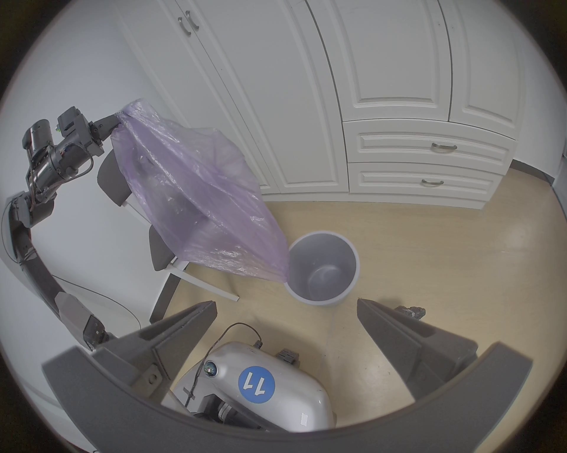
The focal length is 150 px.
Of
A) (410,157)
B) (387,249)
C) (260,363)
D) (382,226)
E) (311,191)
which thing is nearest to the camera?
(260,363)

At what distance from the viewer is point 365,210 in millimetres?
743

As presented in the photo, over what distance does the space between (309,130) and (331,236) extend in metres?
0.428

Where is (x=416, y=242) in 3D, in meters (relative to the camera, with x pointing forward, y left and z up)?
(0.545, -0.590, -0.068)

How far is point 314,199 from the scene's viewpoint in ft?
2.917

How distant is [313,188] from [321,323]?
65.1cm

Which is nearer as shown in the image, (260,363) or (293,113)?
(260,363)

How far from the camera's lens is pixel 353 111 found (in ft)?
1.395

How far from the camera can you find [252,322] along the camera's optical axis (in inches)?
23.98

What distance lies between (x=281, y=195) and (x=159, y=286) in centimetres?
99.5

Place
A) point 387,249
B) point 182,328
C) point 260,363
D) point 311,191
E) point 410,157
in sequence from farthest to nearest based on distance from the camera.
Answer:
point 311,191 > point 387,249 > point 410,157 > point 260,363 > point 182,328

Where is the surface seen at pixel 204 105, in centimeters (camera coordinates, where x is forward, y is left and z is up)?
(54.0, 36.3, 56.6)

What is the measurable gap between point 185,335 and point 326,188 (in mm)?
814

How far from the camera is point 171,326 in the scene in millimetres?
50

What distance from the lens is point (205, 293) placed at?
2.582ft

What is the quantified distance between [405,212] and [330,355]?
730 millimetres

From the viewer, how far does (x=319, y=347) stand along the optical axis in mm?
468

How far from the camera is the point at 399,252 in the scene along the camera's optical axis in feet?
1.829

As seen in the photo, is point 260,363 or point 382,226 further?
point 382,226

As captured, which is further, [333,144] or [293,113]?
[333,144]

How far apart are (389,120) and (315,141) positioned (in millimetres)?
296

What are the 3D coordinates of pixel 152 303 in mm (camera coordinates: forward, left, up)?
(724, 839, -485)

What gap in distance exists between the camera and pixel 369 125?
0.441 m
